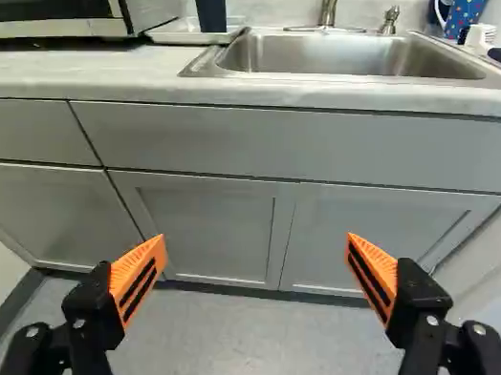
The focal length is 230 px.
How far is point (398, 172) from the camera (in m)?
0.462
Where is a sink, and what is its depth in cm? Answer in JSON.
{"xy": [339, 58], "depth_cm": 73.2}
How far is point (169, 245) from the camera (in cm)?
75.6
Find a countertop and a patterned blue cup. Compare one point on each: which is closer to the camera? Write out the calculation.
Countertop: pixel (120, 66), depth ≈ 45.3 cm
Patterned blue cup: pixel (468, 8), depth ≈ 59.1 cm
Comparison: 45.3 < 59.1
Closer to the camera: countertop
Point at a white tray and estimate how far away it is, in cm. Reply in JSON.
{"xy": [171, 36], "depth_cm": 56.9}
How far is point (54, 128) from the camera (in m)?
0.463
